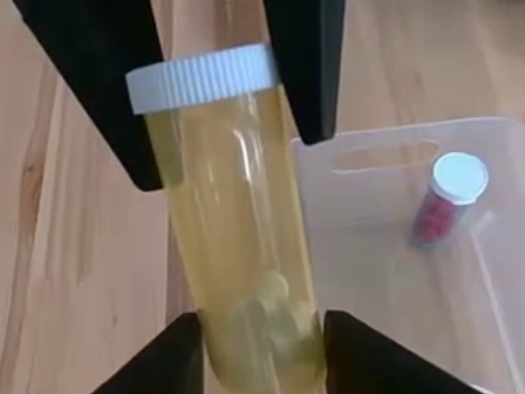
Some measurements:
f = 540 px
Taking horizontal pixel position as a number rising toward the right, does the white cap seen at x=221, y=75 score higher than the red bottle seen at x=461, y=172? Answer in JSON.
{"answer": "no"}
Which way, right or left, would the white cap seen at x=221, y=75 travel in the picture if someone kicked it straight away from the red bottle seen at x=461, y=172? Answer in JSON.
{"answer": "left"}
